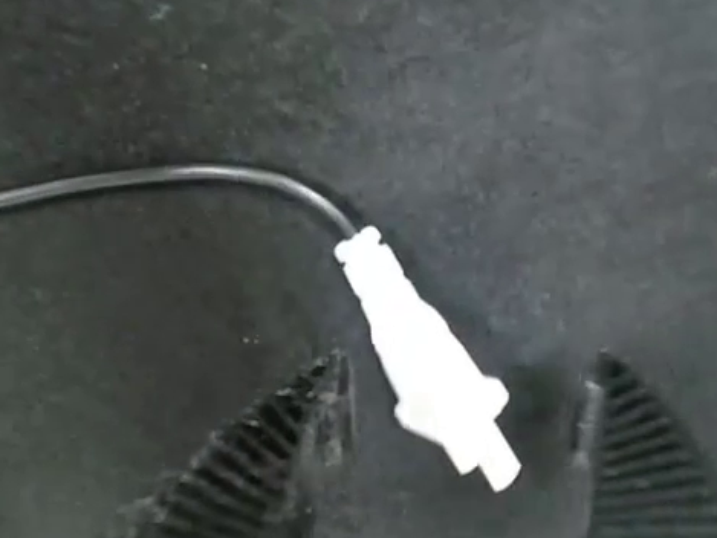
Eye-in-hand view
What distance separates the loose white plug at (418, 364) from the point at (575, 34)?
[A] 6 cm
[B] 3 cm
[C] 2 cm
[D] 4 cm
[A]
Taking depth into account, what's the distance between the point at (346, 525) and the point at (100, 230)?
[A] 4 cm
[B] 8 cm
[B]
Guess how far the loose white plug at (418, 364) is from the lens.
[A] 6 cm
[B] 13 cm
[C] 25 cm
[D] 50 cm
[B]
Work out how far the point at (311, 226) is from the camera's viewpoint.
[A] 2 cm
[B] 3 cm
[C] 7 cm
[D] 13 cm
[D]
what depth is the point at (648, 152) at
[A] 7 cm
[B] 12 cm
[B]
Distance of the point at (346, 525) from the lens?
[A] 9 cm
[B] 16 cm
[B]
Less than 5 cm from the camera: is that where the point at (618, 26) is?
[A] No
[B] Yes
[A]
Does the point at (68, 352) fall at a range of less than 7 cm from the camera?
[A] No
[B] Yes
[A]
